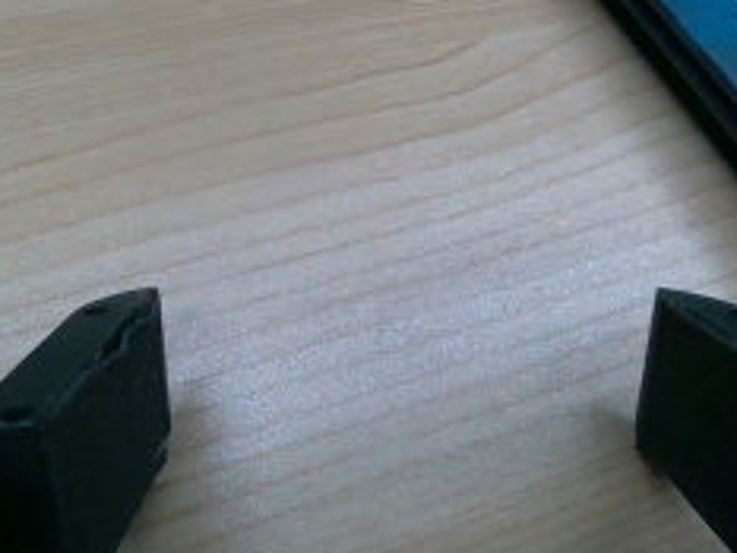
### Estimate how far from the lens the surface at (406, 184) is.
12.7 cm.

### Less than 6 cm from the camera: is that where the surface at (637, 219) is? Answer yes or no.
No.

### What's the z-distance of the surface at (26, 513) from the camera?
6.2 cm.

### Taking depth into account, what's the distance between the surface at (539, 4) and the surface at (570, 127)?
3.6 cm.

